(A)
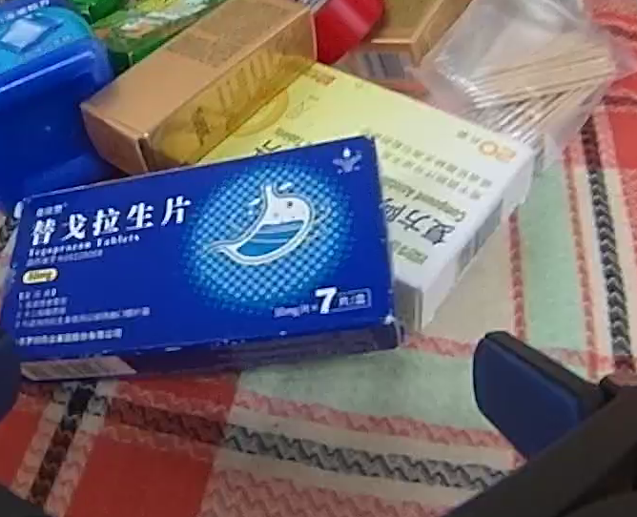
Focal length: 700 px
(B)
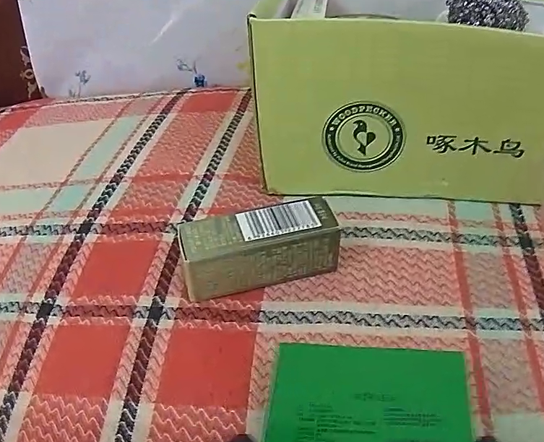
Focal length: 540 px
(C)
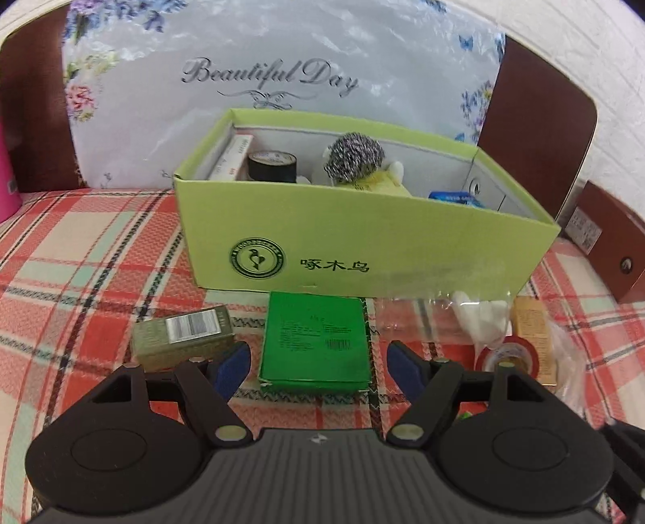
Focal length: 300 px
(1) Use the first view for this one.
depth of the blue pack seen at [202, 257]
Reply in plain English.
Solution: 17.8 cm or so.
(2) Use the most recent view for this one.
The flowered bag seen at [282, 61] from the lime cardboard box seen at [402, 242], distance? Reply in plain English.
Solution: Approximately 20.5 cm.
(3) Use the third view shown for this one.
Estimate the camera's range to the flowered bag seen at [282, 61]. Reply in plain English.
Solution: 22.9 cm from the camera.
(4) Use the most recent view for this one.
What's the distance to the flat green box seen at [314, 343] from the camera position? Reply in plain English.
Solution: I'd say 16.7 cm.
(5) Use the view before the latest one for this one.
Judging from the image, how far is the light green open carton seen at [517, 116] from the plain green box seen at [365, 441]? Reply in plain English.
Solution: roughly 15.8 cm
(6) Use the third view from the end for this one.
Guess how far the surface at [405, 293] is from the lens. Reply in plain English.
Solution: About 18.8 cm.
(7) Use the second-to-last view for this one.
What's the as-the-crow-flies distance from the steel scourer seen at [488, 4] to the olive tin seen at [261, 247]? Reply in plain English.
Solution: Approximately 19.9 cm.
